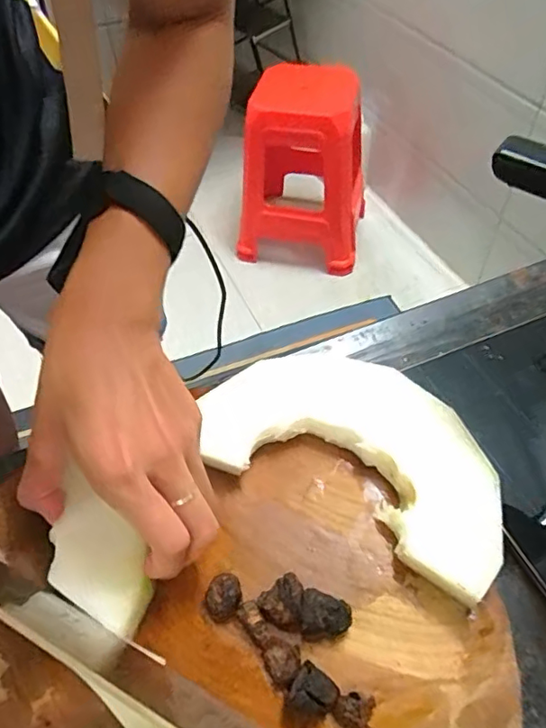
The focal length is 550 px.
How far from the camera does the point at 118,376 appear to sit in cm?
31.0

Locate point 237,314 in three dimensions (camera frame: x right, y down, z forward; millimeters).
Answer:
(-104, -145, 1628)

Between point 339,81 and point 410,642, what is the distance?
1.282 metres

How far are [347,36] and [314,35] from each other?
13.9 centimetres

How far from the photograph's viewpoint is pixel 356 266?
1615 mm

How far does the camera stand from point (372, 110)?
1.597 m

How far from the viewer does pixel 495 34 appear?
3.972 feet

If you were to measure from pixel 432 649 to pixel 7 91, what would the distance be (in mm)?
542

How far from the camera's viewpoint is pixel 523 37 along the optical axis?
3.725ft

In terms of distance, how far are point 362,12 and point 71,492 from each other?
1643 millimetres

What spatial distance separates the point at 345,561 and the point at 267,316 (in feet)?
4.216

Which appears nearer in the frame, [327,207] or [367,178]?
[327,207]

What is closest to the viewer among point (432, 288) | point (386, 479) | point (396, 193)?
point (386, 479)

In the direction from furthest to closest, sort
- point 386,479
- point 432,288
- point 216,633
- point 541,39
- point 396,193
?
point 396,193, point 432,288, point 541,39, point 386,479, point 216,633

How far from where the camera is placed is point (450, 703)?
298mm

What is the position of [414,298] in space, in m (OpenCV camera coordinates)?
(0.391, -0.180, 1.517)

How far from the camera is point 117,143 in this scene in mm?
386

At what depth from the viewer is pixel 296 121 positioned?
1.354 m

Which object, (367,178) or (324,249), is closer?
(324,249)

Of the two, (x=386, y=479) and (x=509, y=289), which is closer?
(x=386, y=479)

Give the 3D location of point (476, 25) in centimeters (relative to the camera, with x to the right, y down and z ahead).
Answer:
(46.8, -78.0, 125.5)

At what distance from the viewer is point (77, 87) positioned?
373 millimetres

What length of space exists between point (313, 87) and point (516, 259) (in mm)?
635
